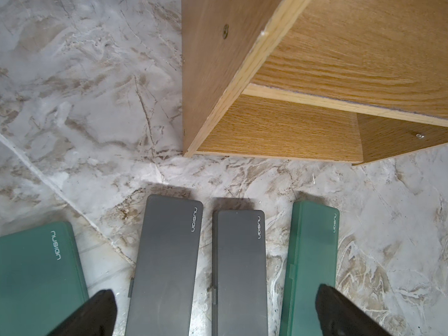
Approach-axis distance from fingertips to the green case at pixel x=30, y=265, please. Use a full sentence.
The approach depth from the fingertips to the green case at pixel x=30, y=265 is about 81mm.
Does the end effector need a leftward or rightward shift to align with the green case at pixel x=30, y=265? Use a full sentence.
To bring the tool in line with the green case at pixel x=30, y=265, nudge it left.
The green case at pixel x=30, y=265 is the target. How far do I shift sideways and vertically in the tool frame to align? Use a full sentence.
To line the gripper up with the green case at pixel x=30, y=265 in its own frame, it should move 177mm to the left and 69mm down.
